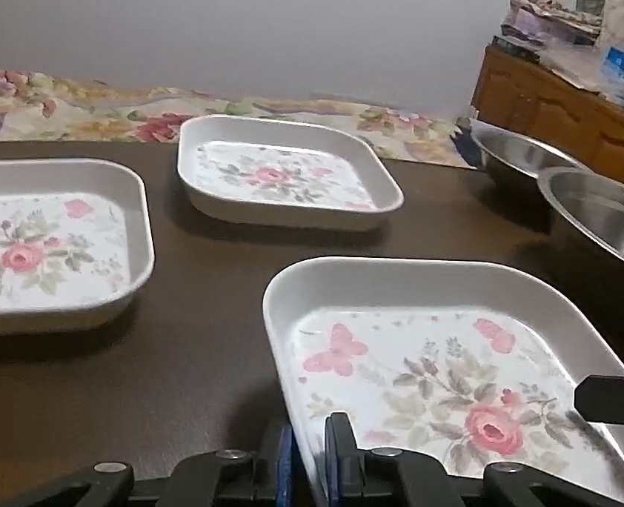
| viewer distance to point [217, 98] | 5 ft. |
| point [338, 38] range from camera | 7 ft. |
| point [115, 30] z-depth | 6 ft. |
